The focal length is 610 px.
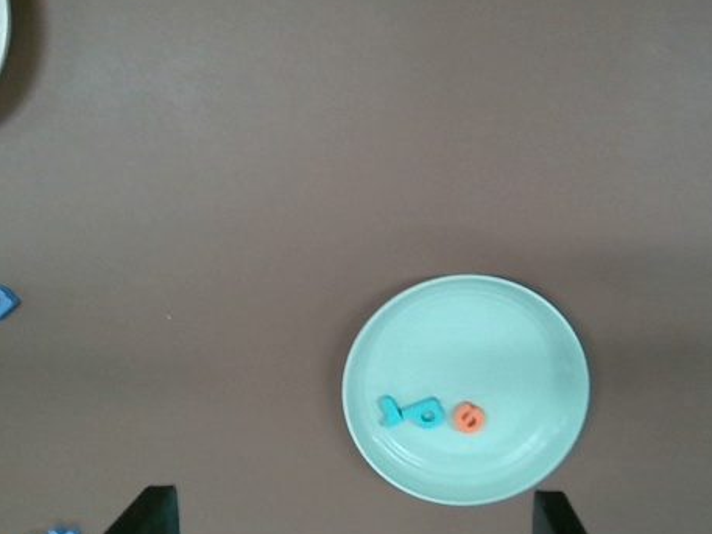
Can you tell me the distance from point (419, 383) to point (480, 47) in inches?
10.68

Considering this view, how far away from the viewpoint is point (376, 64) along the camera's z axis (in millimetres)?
463

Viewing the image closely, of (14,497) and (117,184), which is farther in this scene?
(14,497)

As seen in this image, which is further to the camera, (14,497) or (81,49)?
(14,497)

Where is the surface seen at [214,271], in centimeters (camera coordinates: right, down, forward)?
(-11.5, 0.4, 50.6)

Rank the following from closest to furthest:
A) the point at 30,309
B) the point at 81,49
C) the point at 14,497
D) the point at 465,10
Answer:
1. the point at 465,10
2. the point at 81,49
3. the point at 30,309
4. the point at 14,497

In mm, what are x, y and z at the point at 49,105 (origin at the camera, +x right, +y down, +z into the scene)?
(-240, -127, 494)

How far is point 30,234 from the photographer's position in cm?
51.6

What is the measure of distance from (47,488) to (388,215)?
397 millimetres

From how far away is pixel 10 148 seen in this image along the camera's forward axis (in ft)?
1.655

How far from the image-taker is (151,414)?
53.6 cm

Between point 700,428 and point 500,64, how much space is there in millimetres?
347

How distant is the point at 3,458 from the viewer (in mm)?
557

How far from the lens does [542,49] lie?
44.9cm

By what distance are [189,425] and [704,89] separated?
0.503 m

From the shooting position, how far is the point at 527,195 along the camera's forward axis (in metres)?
0.469

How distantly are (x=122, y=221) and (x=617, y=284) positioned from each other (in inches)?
15.99

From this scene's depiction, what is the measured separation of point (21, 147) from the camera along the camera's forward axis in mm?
503

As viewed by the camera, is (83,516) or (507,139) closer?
(507,139)

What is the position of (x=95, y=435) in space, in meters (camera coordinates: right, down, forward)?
(-0.229, 0.149, 0.544)

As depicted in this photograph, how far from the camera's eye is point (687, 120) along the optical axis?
1.465ft

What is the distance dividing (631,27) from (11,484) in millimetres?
653

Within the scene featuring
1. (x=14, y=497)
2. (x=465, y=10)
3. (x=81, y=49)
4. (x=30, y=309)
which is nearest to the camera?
(x=465, y=10)
